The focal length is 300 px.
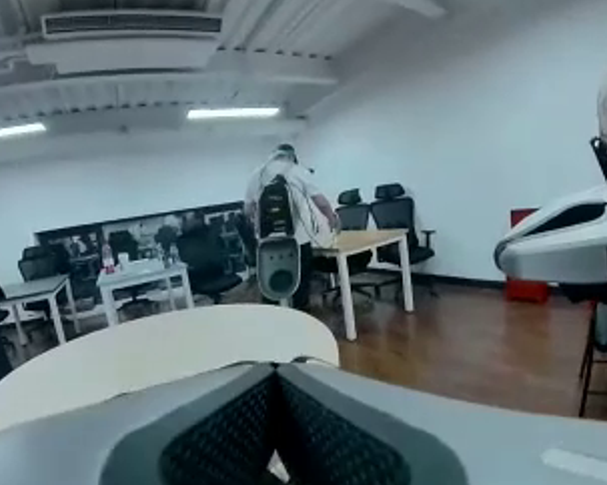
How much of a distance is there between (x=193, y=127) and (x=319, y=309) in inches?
120.19

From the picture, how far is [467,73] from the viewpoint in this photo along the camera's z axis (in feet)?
8.096

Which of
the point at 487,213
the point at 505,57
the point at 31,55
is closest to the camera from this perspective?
the point at 31,55

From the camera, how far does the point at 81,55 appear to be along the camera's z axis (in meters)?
1.779

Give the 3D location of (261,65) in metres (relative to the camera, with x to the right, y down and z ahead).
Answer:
(-0.466, -2.080, 3.160)

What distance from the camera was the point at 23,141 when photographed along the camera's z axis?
280.8 cm

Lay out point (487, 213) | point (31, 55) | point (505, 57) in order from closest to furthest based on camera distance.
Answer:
point (31, 55) → point (505, 57) → point (487, 213)

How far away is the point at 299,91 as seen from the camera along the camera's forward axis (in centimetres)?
446.2

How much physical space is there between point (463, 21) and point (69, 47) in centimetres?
343.6

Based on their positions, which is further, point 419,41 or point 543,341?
point 419,41

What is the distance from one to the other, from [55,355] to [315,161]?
14.291 feet

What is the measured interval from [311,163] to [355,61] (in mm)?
1776

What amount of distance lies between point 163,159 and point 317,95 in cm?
260.3

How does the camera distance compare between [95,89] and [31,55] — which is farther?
[95,89]

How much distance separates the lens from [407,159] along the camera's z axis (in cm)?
334.9

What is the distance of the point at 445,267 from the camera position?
129.22 inches

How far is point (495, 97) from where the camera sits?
2.347 m

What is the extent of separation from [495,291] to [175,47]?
377.7 centimetres

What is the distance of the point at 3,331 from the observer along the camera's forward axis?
9.955 ft

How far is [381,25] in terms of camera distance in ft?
9.557

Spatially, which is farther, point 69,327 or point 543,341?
point 69,327

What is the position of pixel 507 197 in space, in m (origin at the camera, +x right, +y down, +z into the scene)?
(1.919, -0.390, 2.556)

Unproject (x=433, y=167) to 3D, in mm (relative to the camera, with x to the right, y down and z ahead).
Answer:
(1424, -796, 3111)
